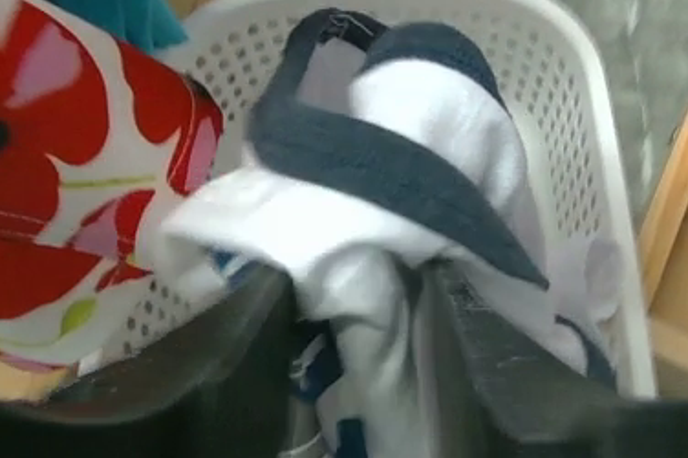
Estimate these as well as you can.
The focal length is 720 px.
- Which object is more distant from the gripper's fingertips, the cloth @ (355, 198) or the white basket @ (538, 52)?
Options: the white basket | the cloth
- the white basket
- In the wrist camera image, does the navy-edged fabric @ (315, 145) need to be moved right or left to be at the white basket @ (538, 52)?
Options: left | right
- right
- The white basket @ (538, 52) stays put while the navy-edged fabric @ (315, 145) is moved to it. Is that move closer to the camera or farther from the camera?
Options: farther | closer
- farther
